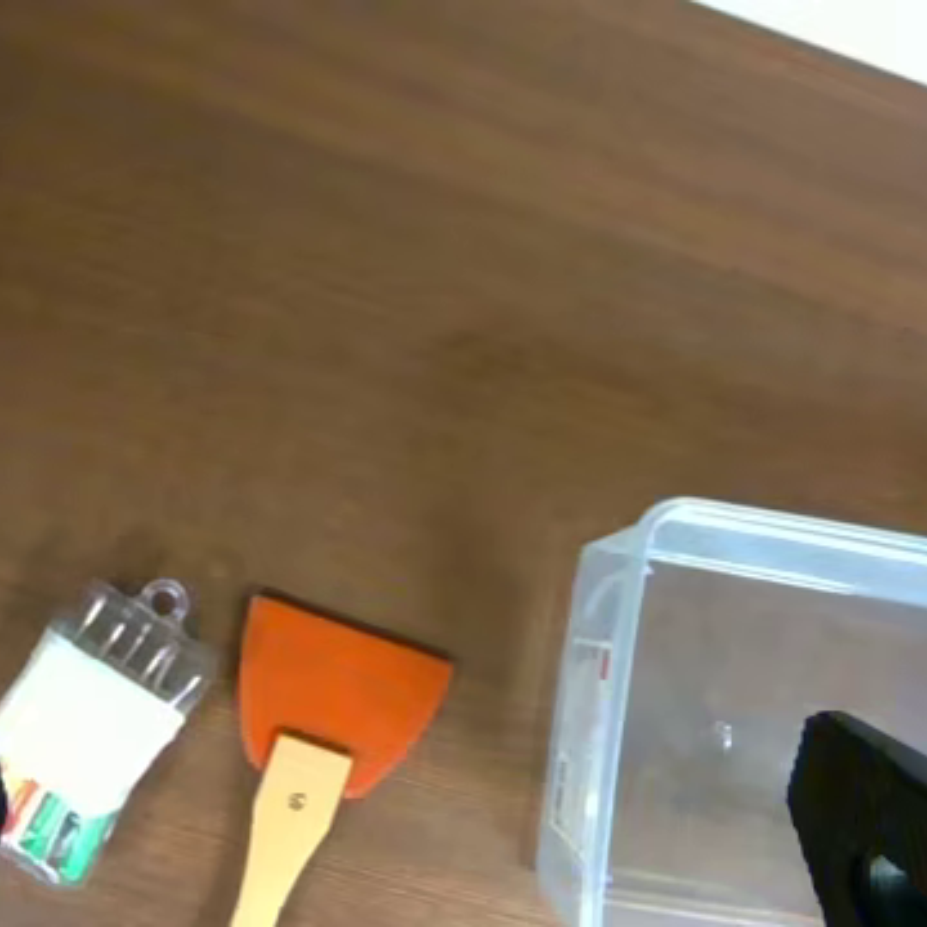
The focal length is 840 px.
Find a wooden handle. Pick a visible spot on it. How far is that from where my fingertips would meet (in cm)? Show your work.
Where the fingertips would meet: at (396, 761), depth: about 9.5 cm
Wooden handle: at (307, 771), depth: about 35.7 cm
Forward = object depth - fingertip depth = 35.7 - 9.5 = 26.2 cm
Right of the fingertips: about -4.1 cm
Down from the fingertips: about 9.7 cm
Total distance = sqrt(forward^2 + right^2 + down^2) = sqrt(26.2^2 + (-4.1)^2 + 9.7^2) = 28.2 cm
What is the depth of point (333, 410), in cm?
40.0
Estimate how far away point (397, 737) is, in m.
0.37
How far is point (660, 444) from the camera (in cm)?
41.9
